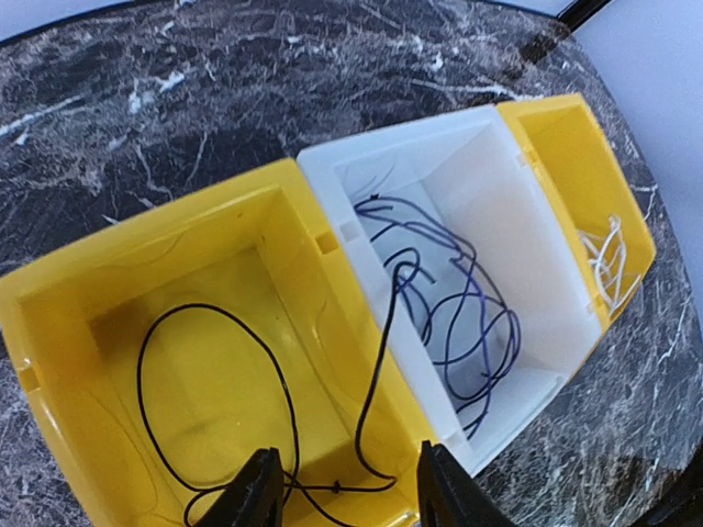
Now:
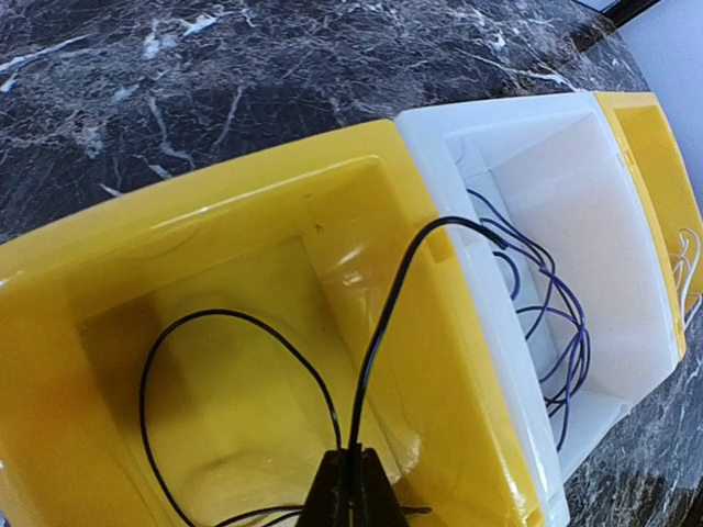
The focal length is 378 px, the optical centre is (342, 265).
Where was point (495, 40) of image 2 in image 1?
[433, 62]
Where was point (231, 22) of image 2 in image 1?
[196, 77]
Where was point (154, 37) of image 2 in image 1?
[136, 95]
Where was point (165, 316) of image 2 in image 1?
[155, 311]
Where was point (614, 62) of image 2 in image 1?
[565, 64]
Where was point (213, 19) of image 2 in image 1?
[182, 76]
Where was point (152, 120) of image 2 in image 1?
[139, 163]
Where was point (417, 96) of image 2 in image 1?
[354, 123]
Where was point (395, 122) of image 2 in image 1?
[296, 158]
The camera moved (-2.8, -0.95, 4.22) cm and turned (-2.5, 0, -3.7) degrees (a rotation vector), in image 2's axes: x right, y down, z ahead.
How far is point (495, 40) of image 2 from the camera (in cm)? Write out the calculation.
Match in image 1: (433, 62)
Lens distortion: too large to triangulate
Estimated depth ≈ 23.9 cm
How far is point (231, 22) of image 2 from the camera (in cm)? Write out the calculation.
Match in image 1: (196, 77)
Lens distortion: too large to triangulate
Estimated depth ≈ 16.4 cm
